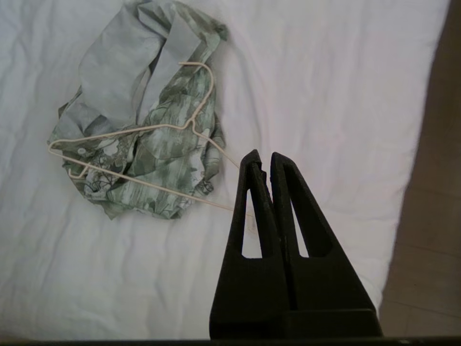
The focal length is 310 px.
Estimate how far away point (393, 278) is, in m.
1.078
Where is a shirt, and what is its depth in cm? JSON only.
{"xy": [143, 158], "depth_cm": 49.9}
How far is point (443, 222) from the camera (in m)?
1.075
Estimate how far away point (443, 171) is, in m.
1.079
